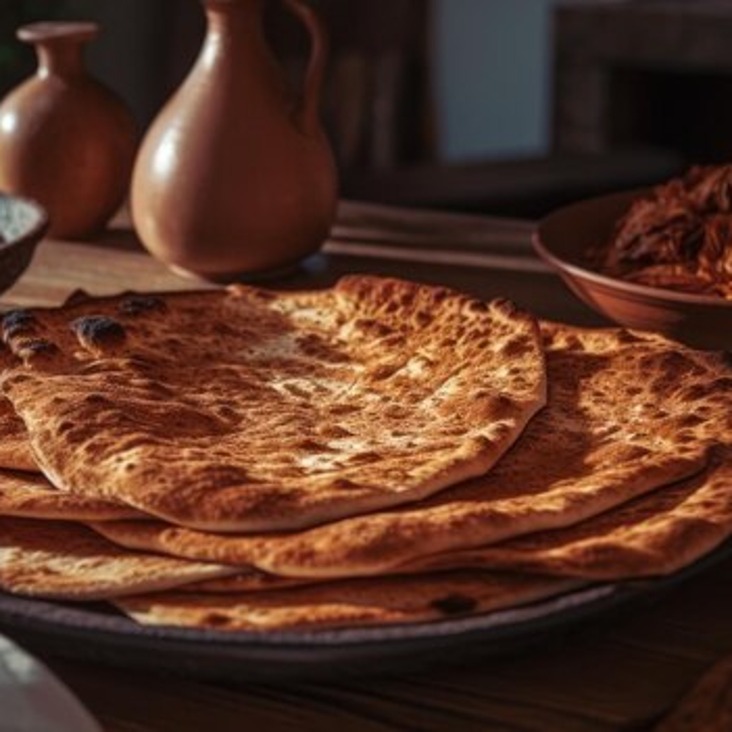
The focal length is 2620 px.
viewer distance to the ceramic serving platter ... 88.5 cm
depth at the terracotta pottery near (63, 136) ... 145.8 cm
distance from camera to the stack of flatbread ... 101.1 cm
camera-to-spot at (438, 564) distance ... 91.6 cm
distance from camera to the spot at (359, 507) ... 94.3 cm
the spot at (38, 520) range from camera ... 97.5 cm
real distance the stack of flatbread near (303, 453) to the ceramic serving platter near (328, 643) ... 14.0 cm
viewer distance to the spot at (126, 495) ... 94.9 cm
